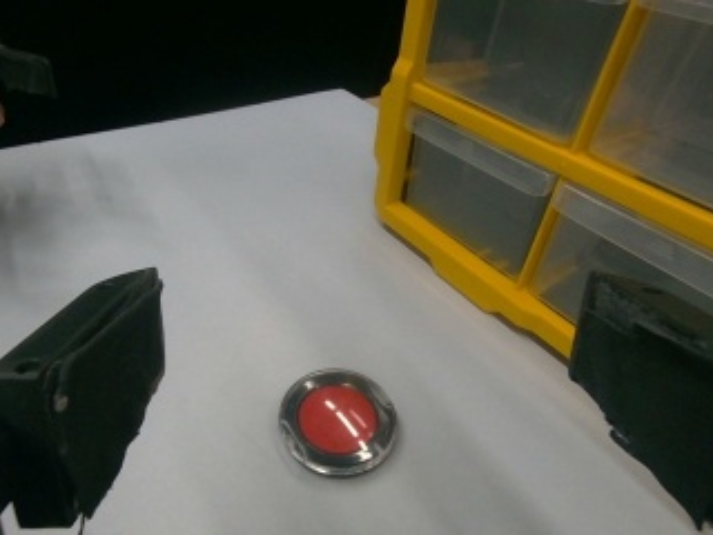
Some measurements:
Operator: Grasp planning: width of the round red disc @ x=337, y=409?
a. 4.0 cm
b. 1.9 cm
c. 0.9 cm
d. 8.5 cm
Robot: a
